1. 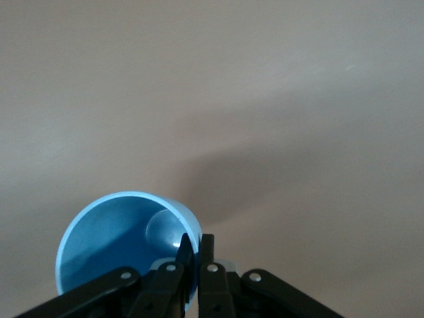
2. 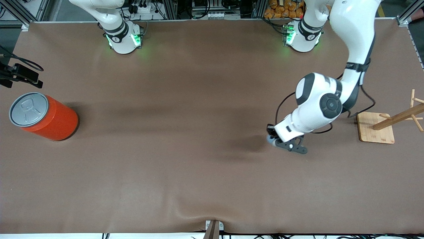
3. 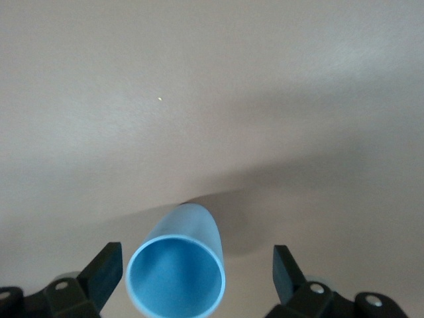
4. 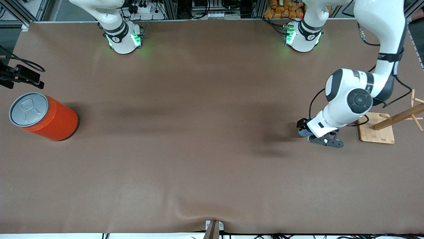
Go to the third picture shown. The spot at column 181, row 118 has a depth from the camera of 28.1 cm.
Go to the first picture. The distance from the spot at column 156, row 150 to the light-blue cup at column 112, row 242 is 13.5 cm.
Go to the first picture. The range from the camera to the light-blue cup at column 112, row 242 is 17.6 cm.
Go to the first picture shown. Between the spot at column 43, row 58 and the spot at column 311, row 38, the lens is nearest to the spot at column 43, row 58.
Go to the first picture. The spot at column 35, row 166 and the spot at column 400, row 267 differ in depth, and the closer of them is the spot at column 35, row 166.
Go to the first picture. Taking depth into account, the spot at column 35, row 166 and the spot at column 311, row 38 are 34.8 cm apart.
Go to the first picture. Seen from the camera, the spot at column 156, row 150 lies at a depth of 29.3 cm.
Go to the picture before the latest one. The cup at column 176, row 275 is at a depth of 26.0 cm.
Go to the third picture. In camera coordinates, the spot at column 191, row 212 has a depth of 26.4 cm.
